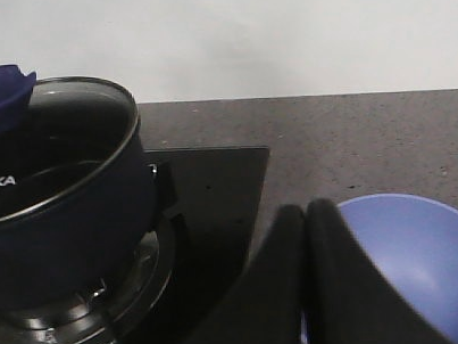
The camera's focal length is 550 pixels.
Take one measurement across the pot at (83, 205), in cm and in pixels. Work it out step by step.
Actual size ≈ 17.6 cm
Edges: (48, 79), (48, 302)
Size in the image = 302 - 79 = 223 px
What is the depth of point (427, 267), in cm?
42.8
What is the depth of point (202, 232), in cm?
50.8
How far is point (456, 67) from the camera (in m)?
0.680
